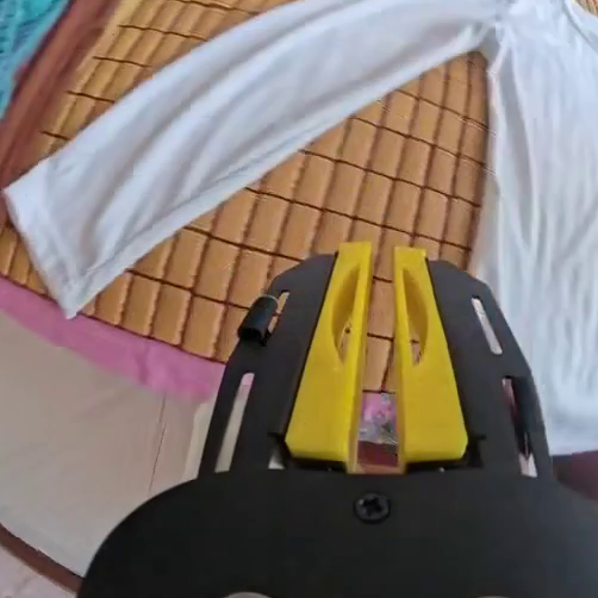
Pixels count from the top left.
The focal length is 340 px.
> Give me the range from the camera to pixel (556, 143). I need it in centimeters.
It's 28.1 cm away.
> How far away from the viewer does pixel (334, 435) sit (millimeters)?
Estimated at 68 mm.
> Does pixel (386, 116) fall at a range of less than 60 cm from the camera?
yes
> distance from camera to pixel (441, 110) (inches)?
It's 10.8 in away.
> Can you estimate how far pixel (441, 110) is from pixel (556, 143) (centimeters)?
Somewhere around 16.0 cm.
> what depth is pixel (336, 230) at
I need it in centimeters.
The camera is 27.3 cm from pixel (336, 230).
